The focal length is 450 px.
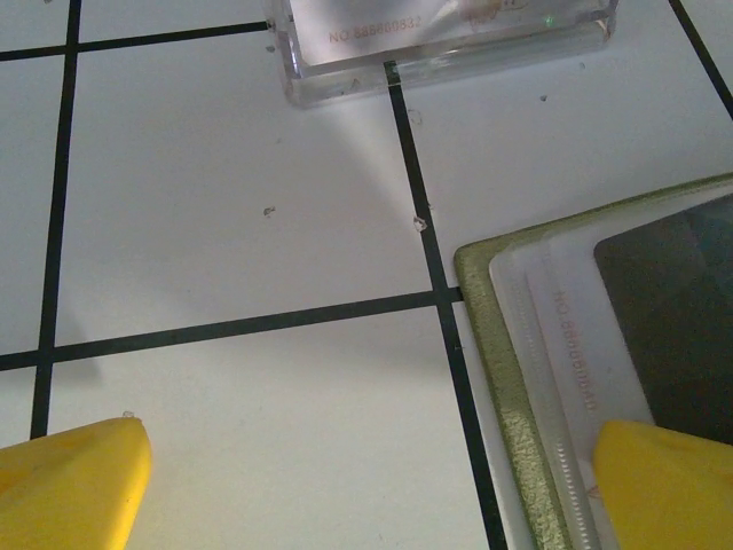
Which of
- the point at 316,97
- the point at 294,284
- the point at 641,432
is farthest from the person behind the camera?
the point at 316,97

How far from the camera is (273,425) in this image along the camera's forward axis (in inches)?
4.13

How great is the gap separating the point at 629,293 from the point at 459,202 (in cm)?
4.8

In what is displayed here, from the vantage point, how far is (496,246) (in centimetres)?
12.0

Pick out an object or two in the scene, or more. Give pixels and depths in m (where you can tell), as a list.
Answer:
- dark credit card (675, 322): 0.102 m
- small clear box (447, 34)
- olive-green card holder (506, 364): 0.106 m

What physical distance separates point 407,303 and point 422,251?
0.049 feet

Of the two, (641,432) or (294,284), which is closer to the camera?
(641,432)

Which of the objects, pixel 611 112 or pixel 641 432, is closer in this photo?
pixel 641 432

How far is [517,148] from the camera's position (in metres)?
0.131

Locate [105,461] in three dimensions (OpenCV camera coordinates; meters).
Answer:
(-0.046, 0.033, 0.080)

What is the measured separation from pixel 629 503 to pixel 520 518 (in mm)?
23

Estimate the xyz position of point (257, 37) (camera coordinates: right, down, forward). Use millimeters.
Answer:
(-35, -78, 146)

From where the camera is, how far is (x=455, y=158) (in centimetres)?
13.0

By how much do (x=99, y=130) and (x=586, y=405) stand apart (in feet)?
0.493

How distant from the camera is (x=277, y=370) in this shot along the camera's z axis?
0.109m

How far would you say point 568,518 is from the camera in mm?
95

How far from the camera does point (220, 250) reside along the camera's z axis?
0.120 metres

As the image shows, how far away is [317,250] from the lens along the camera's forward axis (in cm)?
12.0
